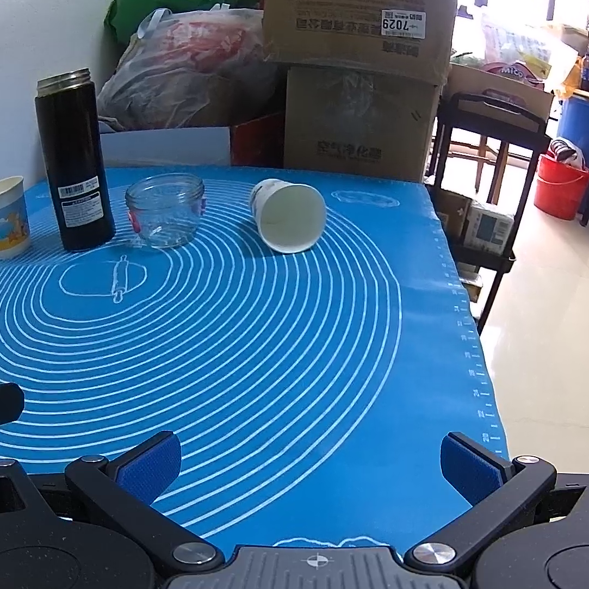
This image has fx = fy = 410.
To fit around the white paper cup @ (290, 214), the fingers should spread 7 cm.
